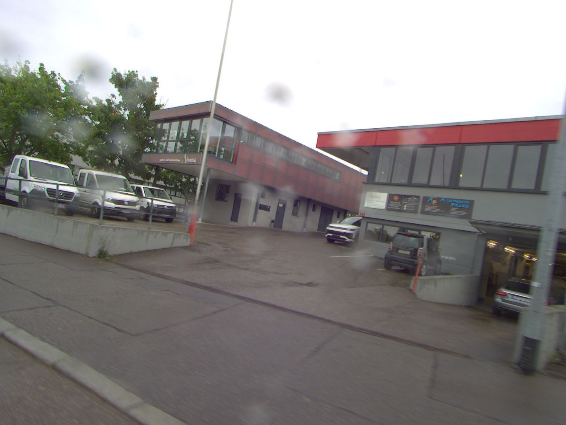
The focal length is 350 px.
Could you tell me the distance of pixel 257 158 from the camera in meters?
23.7

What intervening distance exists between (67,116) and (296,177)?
1543cm

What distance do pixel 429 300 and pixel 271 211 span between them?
16.1 m

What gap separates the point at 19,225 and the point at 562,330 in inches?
491

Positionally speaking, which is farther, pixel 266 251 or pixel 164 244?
pixel 266 251

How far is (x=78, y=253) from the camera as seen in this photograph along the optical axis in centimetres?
828

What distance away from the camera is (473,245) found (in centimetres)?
1503

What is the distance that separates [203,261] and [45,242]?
4.14 metres

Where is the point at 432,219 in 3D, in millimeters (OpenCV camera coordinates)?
(6851, 317, 16216)

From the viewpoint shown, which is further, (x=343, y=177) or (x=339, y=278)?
(x=343, y=177)

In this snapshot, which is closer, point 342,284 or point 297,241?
point 342,284

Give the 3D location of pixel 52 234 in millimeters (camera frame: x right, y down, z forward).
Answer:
(-5952, 554, 8834)

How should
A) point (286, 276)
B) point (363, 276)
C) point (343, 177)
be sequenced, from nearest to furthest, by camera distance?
point (286, 276) < point (363, 276) < point (343, 177)

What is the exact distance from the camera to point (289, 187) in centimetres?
2633

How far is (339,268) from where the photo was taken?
40.4 ft

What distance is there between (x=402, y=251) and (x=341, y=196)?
17975 millimetres

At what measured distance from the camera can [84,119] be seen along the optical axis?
2291cm

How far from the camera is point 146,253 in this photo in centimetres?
919

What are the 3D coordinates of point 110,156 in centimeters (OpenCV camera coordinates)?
(-1321, -416, 2652)

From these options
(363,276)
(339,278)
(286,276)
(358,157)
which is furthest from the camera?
(358,157)

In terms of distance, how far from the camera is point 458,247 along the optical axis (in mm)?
15416

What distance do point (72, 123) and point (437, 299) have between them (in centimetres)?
2090

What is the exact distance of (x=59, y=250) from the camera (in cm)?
860
